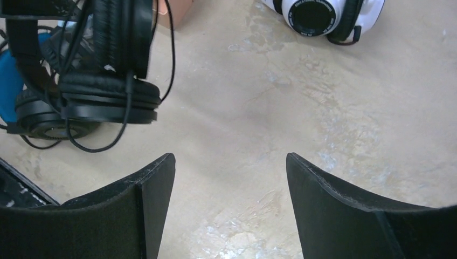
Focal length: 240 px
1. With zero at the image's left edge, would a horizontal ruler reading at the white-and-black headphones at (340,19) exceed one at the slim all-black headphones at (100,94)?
yes
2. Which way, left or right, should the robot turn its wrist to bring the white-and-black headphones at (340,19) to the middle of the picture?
right
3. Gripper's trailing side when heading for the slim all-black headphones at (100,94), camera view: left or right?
right
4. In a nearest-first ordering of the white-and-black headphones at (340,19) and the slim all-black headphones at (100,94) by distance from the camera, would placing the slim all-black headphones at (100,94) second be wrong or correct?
wrong
